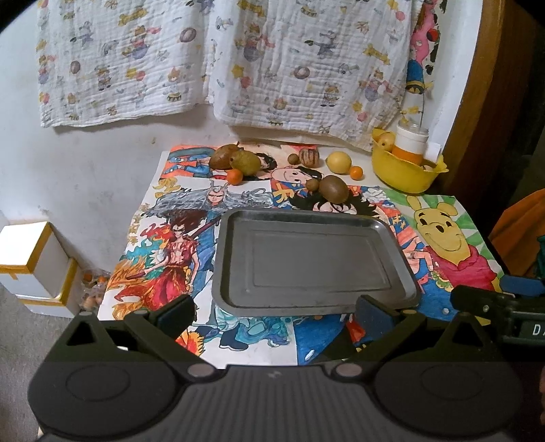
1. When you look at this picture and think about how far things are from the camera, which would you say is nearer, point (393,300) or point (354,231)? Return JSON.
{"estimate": "point (393,300)"}
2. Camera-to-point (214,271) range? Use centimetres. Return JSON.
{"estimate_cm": 33.4}
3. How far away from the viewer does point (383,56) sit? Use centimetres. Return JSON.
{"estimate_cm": 44.2}
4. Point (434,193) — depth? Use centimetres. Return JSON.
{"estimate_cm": 59.7}
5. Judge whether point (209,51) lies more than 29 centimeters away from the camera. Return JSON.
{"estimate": true}
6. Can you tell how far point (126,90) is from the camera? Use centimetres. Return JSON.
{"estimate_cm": 45.2}
